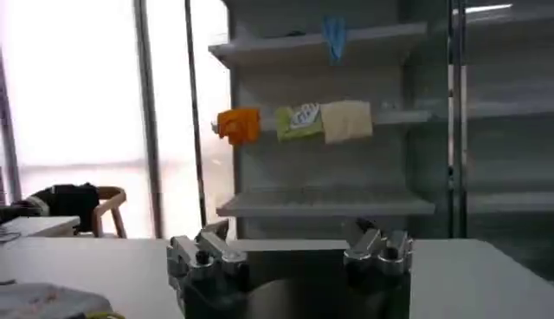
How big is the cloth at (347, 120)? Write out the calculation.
Real size ≈ 18.6 cm
Opposite edges: (323, 124), (370, 117)
Size in pixels = √((370 - 323)² + (124 - 117)²) = 48 px
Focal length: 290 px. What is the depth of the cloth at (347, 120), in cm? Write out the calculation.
Distance = focal length × real size / size in pixels = 290 × 18.6 / 48 = 112.4 cm
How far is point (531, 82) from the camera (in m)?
1.34
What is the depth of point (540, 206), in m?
1.08
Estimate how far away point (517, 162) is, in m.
1.38
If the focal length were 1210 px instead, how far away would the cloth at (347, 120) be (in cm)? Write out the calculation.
Distance = focal length × real size / size in pixels = 1210 × 18.6 / 48 = 468.9 cm
